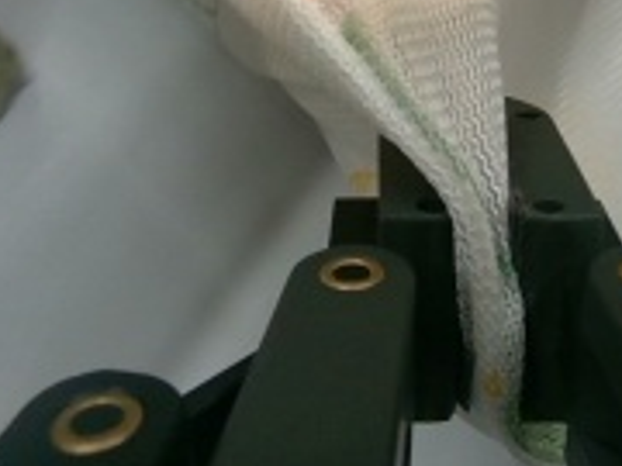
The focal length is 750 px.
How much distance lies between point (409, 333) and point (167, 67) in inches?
3.72

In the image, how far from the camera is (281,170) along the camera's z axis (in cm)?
13.7

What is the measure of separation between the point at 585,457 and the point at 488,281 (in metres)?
0.02

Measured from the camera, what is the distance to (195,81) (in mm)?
145

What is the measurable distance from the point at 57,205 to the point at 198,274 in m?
0.03

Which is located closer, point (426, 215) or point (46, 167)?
point (426, 215)

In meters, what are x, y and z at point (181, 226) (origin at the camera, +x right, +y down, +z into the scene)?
(-0.022, -0.001, 0.133)

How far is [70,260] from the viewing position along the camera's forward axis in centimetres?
13.0

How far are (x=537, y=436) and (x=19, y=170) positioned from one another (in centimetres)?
9.8

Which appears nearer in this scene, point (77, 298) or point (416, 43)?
point (416, 43)

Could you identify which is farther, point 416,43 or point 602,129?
point 602,129

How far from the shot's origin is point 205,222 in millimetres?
133

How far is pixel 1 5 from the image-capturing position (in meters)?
0.15

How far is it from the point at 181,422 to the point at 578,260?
4.5 centimetres

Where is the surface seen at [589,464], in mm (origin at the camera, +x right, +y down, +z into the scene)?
(29, 24, 76)

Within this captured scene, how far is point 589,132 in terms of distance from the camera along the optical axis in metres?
0.13

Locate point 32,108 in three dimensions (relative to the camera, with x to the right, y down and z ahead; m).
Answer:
(-0.050, -0.023, 0.142)

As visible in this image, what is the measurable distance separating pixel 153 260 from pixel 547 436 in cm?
7.2

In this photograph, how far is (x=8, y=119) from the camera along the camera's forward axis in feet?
0.46

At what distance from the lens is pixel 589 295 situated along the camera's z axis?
0.07 meters

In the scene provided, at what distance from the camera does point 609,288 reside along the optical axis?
0.232 feet
